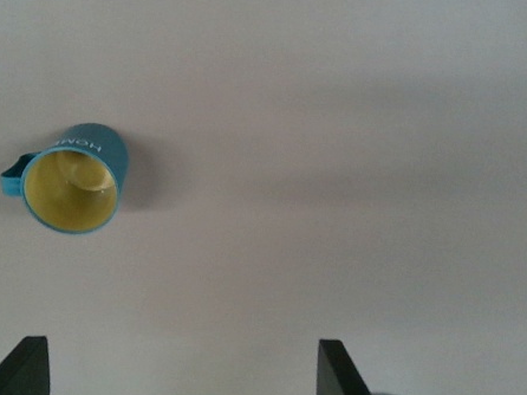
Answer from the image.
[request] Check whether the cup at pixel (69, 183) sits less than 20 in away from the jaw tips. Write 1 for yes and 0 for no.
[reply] 1
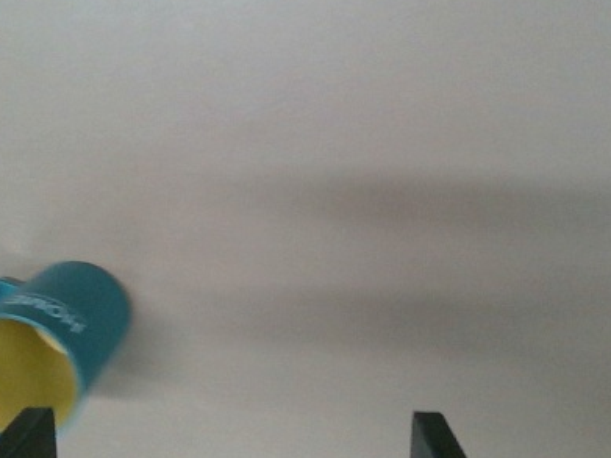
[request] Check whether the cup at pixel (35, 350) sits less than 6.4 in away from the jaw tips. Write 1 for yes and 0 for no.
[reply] 0
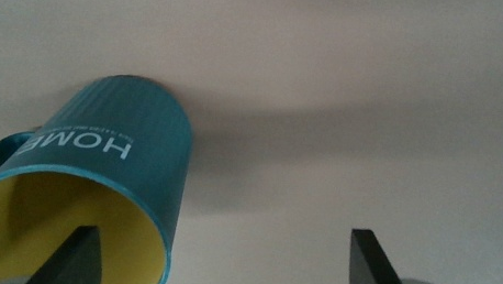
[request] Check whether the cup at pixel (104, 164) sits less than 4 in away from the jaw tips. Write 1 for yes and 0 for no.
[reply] 1
